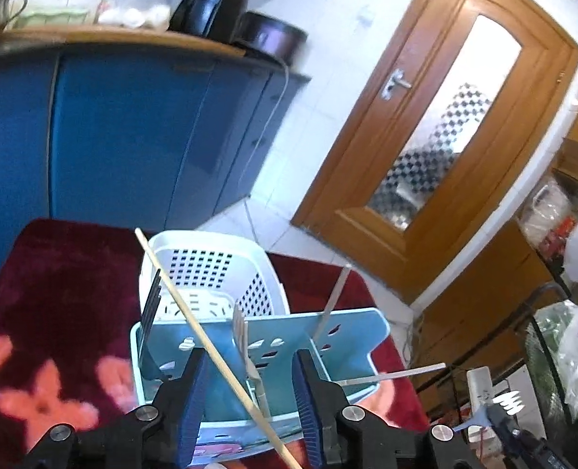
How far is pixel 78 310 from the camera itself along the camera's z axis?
0.818 feet

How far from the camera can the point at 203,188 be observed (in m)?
1.133

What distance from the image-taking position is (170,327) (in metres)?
0.150

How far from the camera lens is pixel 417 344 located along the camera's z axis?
133.1 cm

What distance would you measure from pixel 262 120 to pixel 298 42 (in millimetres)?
421

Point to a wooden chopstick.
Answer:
(219, 360)

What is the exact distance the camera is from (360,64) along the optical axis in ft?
4.150

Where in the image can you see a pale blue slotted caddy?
(259, 359)

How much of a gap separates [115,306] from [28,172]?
35.0cm

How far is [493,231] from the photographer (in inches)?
50.26

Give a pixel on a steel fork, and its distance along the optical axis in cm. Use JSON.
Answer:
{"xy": [243, 340], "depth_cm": 15.1}

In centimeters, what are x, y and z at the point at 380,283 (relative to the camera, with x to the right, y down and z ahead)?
(54.6, 27.4, 169.6)

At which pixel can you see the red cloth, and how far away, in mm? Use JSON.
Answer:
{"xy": [43, 287], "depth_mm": 245}

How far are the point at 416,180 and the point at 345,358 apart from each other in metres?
1.370

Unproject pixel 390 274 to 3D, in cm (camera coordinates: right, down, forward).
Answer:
(59.1, 21.8, 164.8)

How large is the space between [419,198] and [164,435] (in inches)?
62.59

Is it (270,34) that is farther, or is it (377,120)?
(377,120)

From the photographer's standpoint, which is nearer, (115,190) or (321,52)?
(115,190)

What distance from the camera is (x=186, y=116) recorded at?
0.758 m

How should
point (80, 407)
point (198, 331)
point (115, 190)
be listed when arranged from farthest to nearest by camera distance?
point (115, 190) > point (80, 407) > point (198, 331)

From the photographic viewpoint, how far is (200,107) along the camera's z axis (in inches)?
31.03
